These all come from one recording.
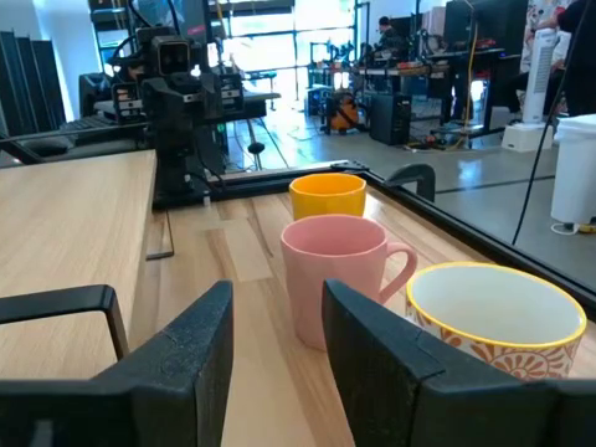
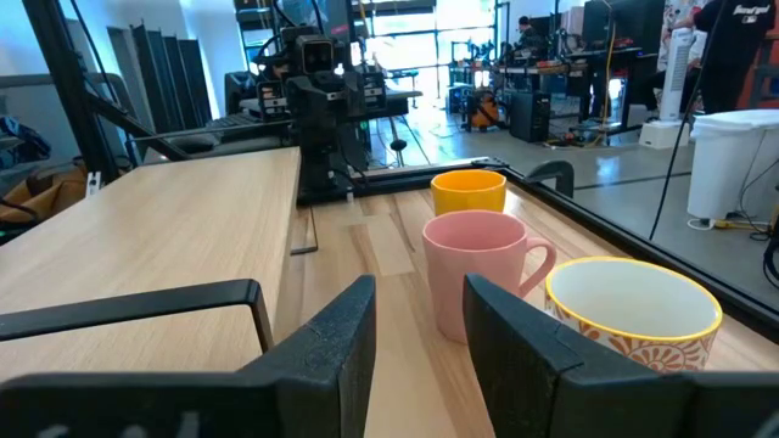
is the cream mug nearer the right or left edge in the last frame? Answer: Right
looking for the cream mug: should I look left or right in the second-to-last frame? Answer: Right
